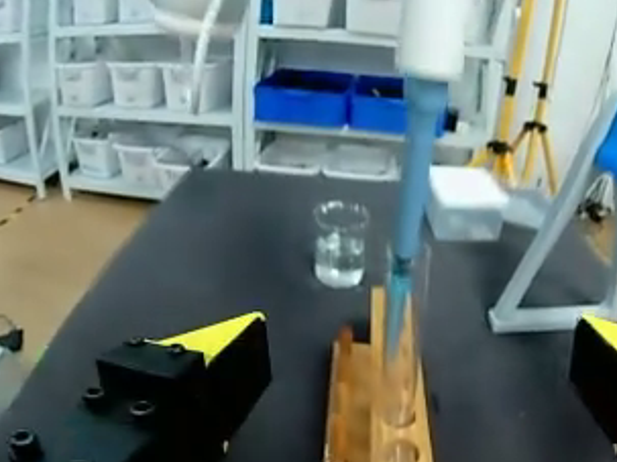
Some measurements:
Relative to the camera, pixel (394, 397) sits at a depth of 0.2 m.
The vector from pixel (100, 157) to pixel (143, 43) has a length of 0.7 m.
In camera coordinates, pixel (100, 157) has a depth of 2.2 m.
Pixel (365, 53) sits 2.2 m from the camera.
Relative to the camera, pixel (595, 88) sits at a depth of 2.0 m.
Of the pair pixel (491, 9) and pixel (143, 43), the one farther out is pixel (143, 43).
